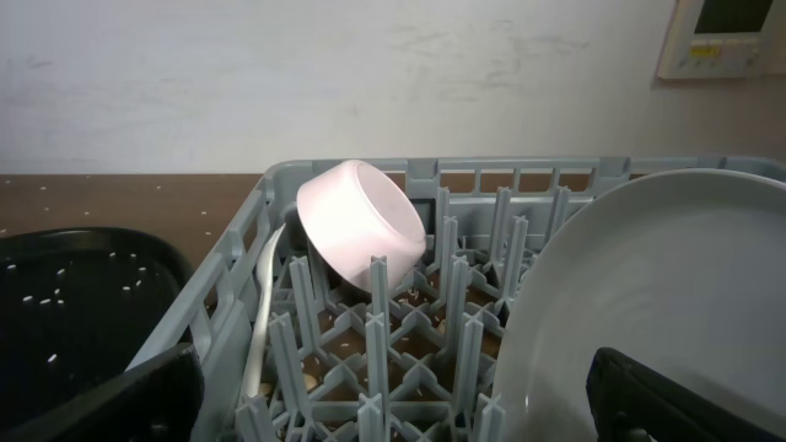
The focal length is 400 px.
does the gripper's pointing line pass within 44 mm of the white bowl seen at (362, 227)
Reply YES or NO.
NO
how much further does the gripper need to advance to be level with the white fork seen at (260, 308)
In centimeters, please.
18.2 cm
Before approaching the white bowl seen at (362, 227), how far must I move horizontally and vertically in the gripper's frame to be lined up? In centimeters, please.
2.1 cm to the left, 5.5 cm down
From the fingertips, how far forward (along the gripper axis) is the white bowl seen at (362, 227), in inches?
7.5 in
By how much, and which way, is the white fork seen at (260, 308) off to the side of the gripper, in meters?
0.102 m to the left
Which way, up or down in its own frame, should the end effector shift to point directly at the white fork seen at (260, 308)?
down
